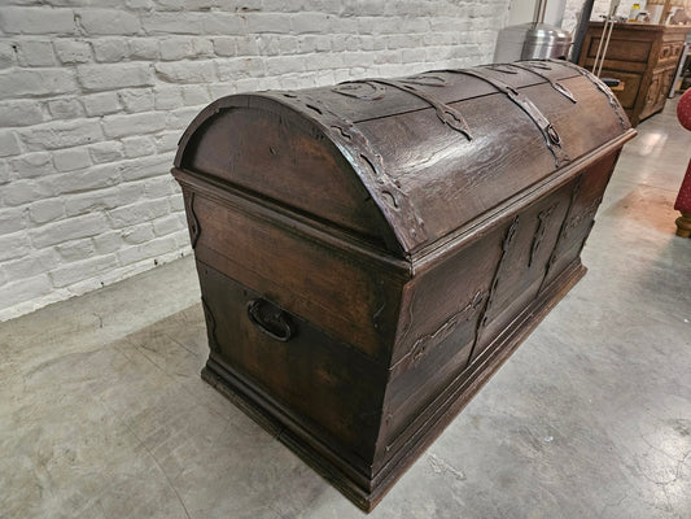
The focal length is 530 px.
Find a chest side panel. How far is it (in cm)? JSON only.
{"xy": [300, 275], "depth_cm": 124.7}
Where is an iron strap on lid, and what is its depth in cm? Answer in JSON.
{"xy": [412, 90], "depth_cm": 142.2}
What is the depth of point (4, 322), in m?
1.922
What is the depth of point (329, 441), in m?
1.426
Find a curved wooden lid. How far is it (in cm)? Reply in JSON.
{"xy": [409, 147], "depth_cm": 119.3}
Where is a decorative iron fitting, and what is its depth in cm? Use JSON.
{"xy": [528, 110], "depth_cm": 158.9}
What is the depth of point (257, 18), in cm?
227.0
